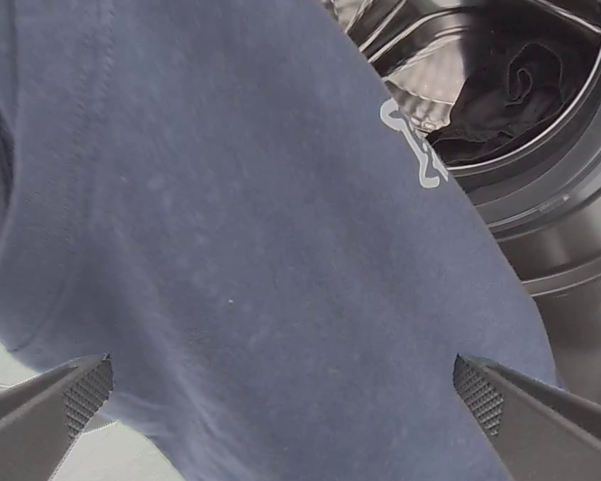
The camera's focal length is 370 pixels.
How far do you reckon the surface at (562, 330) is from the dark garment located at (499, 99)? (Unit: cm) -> 21.3
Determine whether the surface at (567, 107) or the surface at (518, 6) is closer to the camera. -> surface at (567, 107)
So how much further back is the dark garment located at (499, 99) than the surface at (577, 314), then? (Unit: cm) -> 4.7
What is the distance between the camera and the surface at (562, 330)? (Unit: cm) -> 28.0
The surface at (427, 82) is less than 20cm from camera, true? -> No
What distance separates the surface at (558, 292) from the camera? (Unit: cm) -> 25.6
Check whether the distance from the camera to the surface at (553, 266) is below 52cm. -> Yes
